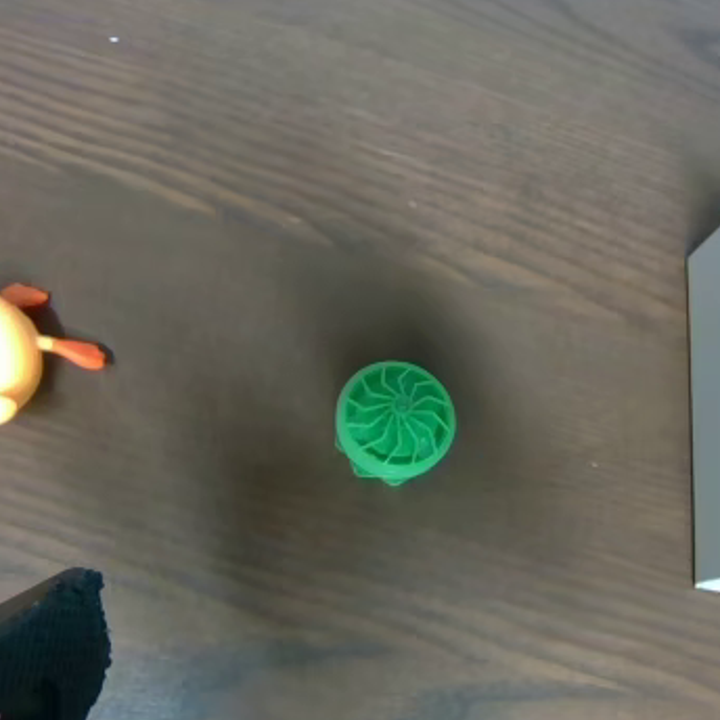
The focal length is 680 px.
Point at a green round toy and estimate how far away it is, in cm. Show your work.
Pixel: (396, 407)
Opposite edges: (362, 369), (424, 471)
Size in pixels = √((424 − 362)² + (471 − 369)²) = 119 px
Physical size ≈ 5.2 cm
Distance from the camera = focal length × physical size ÷ size in pixels = 680 × 5.2 ÷ 119 = 29.7 cm
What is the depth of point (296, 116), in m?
0.374
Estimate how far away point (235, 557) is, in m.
0.279
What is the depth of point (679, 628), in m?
0.307
